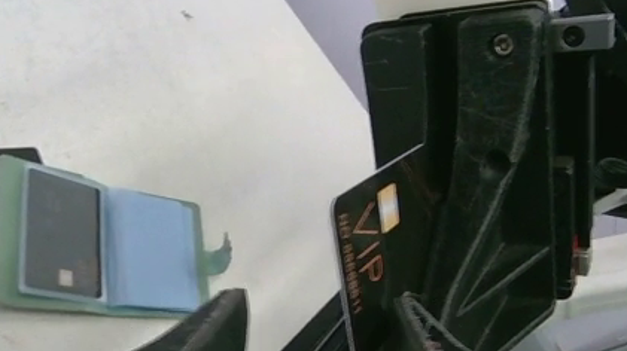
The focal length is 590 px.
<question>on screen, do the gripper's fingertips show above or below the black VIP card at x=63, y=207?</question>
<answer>below</answer>
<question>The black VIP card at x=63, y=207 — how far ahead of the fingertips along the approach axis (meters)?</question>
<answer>0.185 m</answer>
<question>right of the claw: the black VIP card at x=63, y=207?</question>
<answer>no</answer>
